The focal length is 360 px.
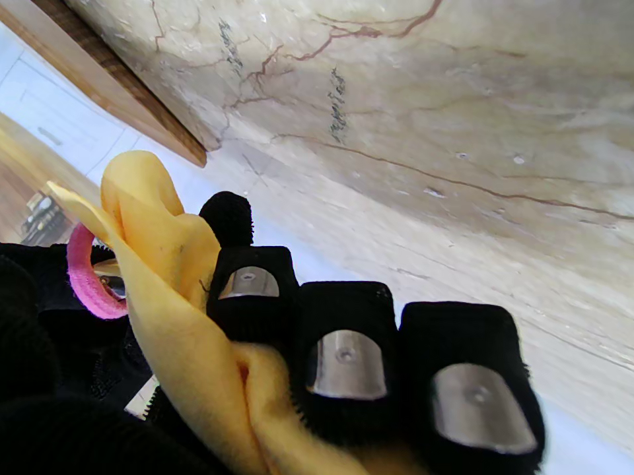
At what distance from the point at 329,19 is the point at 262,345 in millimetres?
88

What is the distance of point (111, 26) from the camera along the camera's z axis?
21.7 cm

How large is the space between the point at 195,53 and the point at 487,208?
0.150 m

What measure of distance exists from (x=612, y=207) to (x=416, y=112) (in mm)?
55

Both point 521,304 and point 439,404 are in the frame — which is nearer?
point 439,404

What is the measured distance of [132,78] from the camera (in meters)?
0.283

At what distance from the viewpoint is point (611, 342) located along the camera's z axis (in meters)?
0.168

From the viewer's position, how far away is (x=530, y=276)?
6.36 inches

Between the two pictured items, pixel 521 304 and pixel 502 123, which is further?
pixel 521 304

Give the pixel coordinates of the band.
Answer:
(86, 280)

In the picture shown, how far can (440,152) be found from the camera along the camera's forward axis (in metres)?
0.124

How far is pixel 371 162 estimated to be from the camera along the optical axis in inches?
6.39

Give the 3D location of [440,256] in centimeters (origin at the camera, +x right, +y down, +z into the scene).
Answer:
(6.8, 1.1, 21.1)

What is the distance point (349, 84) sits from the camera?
121 mm

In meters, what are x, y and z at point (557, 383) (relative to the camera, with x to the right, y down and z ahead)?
(0.176, 0.109, 0.286)

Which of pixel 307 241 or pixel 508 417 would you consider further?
pixel 307 241

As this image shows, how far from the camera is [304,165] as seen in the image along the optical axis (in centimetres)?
22.0

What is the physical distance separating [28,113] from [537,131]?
1.005 metres
